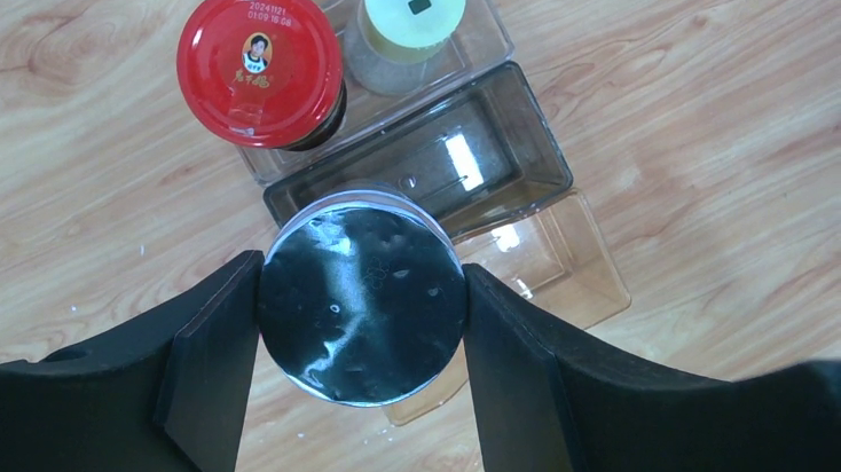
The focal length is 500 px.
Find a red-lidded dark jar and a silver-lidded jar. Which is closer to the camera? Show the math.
Red-lidded dark jar: at (259, 54), depth ≈ 19.4 cm
Silver-lidded jar: at (363, 286), depth ≈ 12.5 cm
Compare the depths: 12.5 < 19.4
Closer: silver-lidded jar
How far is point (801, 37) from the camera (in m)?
0.34
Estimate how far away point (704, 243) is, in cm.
35.5
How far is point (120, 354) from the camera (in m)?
0.07
